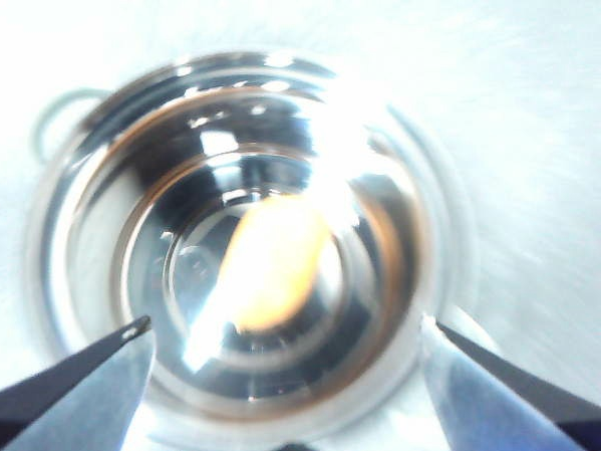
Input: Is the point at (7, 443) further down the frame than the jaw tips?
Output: Yes
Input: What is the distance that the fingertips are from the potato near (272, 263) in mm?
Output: Roughly 132 mm
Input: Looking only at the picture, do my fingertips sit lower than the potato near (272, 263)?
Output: Yes
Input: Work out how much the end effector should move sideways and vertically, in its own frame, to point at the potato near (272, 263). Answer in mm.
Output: 9 mm left; 37 mm down
